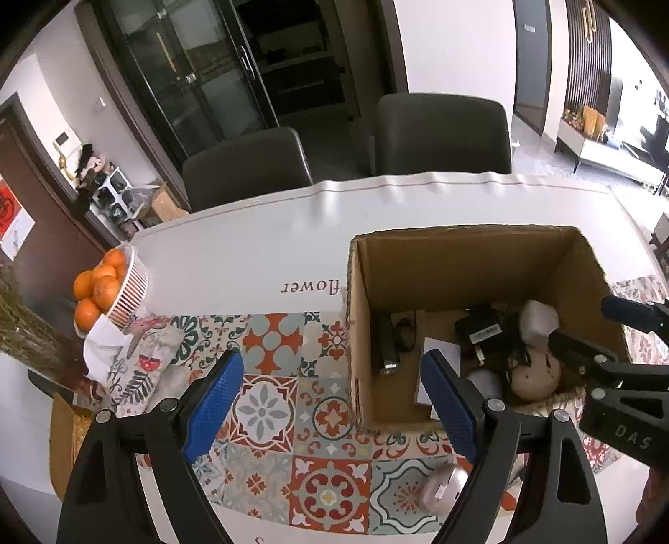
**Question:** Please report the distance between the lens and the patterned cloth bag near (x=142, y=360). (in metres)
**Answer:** ~0.316 m

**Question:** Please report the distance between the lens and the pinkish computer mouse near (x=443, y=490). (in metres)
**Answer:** ~0.177 m

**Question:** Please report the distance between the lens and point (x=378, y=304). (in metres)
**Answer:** ~0.297 m

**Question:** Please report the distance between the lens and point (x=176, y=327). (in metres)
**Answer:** ~0.404 m

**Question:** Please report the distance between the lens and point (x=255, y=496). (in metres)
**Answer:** ~0.231 m

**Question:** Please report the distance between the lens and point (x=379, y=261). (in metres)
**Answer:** ~0.230 m

